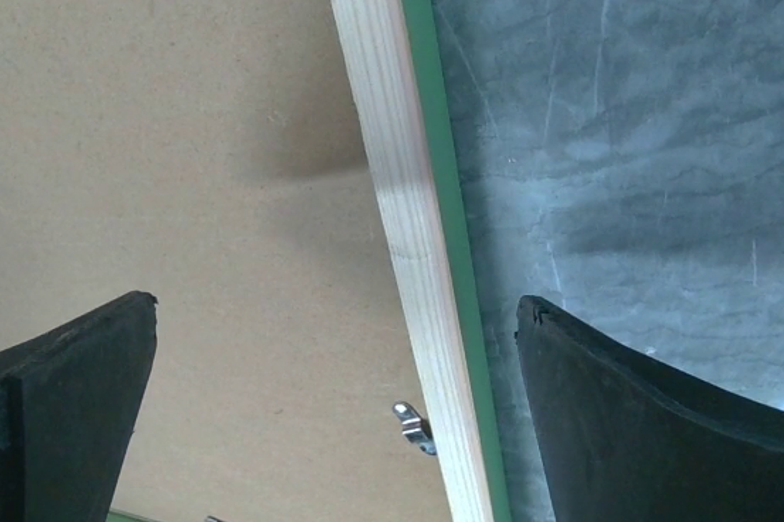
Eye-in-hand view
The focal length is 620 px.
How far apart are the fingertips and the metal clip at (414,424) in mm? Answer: 82
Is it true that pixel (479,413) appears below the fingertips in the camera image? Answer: yes
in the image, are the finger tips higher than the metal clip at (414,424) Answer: yes
